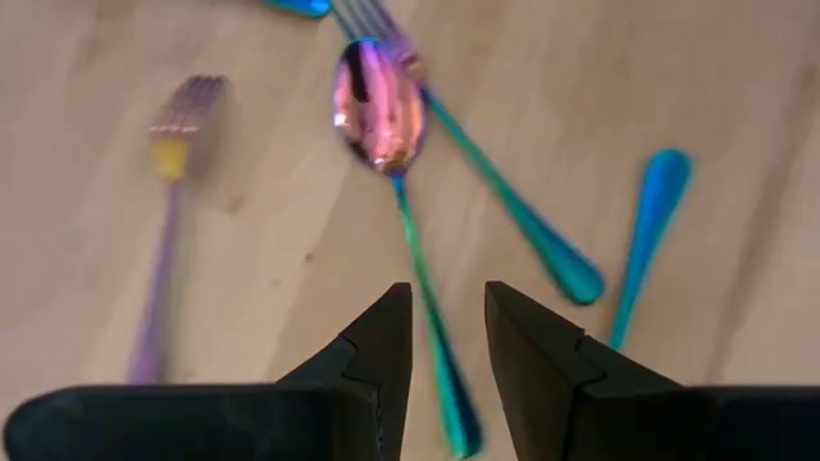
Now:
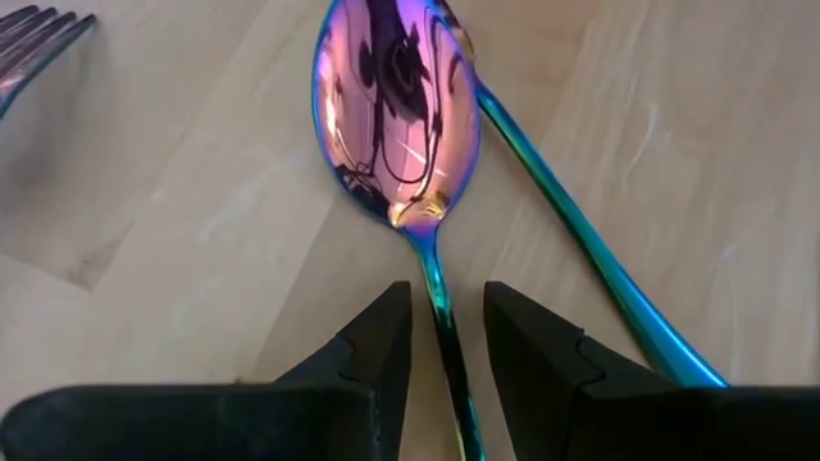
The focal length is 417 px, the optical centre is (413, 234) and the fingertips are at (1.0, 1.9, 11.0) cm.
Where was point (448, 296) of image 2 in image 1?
[413, 212]
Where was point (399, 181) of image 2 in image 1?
[376, 146]
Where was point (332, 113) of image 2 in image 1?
[342, 118]
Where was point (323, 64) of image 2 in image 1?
[336, 95]
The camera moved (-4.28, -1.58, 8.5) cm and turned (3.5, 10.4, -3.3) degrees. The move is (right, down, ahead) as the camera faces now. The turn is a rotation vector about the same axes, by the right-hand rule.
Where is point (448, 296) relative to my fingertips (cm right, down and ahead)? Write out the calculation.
Same point in image 1: (413, 212)
Lens distortion: small
With the camera's turn undone = (413, 212) rotated by (-3.5, -10.4, 3.3) degrees = (337, 235)
Parallax in x = 337 - 448 = -111 px
Pixels from centre = 337 - 413 = -76 px
Depth = (focal length × move right - pixels from centre × move ahead) / parallax = (417 × (-4.28) - (-76) × 8.5) / (-111) = (-1784.76 - (-646)) / (-111) = -1138.76 / (-111) = 10.3 cm
Right of the camera = (x - centre x) × depth / focal length = (448 - 413) × 10.3 / 417 = 0.9 cm
Down from the camera = (y - centre y) × depth / focal length = (296 - 234) × 10.3 / 417 = 1.5 cm
Offset = (right, down, depth) - fingertips = (0.9, 1.5, 10.3) - (1.0, 1.9, 11.0) = (-0.1, -0.4, -0.7) cm
Is that point where the fingertips would close? yes
